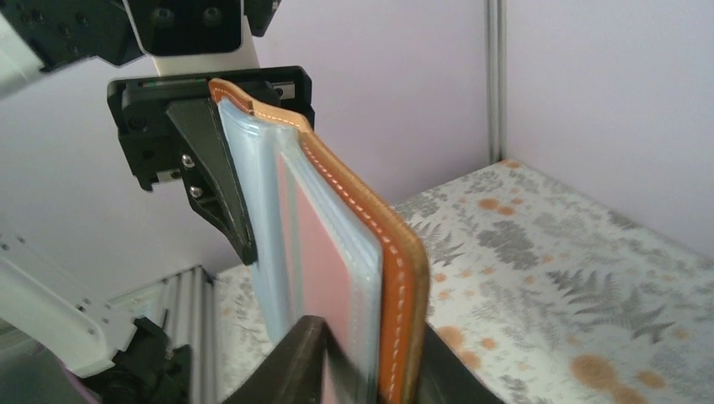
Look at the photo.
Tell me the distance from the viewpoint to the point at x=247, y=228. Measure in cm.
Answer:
~14.9 centimeters
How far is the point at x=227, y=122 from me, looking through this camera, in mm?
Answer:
~148 millimeters
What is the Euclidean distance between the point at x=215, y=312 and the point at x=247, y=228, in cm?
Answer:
~57.6 centimeters
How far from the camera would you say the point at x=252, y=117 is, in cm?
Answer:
~12.4 centimeters
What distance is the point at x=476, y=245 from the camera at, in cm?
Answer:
~64.0 centimeters
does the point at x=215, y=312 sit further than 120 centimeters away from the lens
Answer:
No
